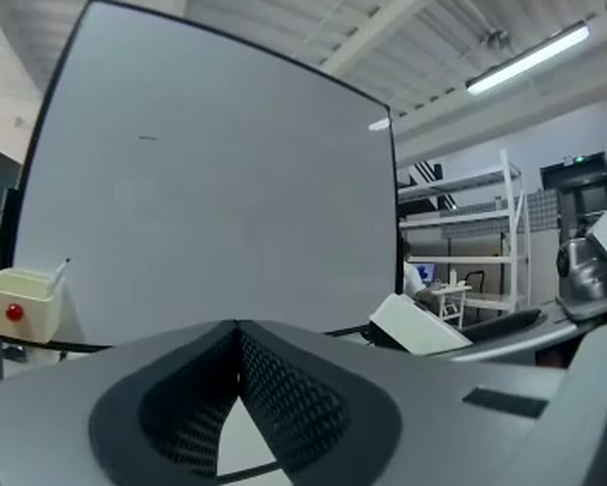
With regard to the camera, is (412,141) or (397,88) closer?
(397,88)

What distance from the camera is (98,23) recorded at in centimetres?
29.6

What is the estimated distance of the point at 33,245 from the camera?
0.955ft

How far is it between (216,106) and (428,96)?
2999 millimetres

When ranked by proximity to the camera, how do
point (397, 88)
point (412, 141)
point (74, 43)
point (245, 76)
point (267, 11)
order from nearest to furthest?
point (74, 43)
point (245, 76)
point (267, 11)
point (397, 88)
point (412, 141)

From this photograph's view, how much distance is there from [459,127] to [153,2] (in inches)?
130.42

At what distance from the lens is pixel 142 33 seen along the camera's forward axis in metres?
0.356

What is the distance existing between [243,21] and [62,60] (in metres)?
1.807

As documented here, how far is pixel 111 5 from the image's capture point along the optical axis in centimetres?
30.4

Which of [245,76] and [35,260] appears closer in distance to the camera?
[35,260]

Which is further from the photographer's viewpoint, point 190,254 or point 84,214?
point 190,254

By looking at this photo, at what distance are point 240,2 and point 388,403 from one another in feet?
7.049

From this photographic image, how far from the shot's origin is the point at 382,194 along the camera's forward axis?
2.546 feet

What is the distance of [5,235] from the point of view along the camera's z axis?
0.260 meters

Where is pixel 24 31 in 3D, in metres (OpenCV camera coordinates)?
(-2.363, -1.784, 0.921)

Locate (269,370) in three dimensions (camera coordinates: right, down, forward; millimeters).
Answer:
(-11, 45, 89)

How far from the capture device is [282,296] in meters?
0.587

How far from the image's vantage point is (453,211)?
3.268 metres

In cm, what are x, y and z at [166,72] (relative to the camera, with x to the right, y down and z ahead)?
(-26.8, -34.4, 40.0)

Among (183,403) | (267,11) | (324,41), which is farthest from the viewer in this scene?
(324,41)

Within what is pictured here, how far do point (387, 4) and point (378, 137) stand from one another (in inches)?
59.50

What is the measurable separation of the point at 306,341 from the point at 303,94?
0.654 meters

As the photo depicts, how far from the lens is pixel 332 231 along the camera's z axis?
2.175 ft
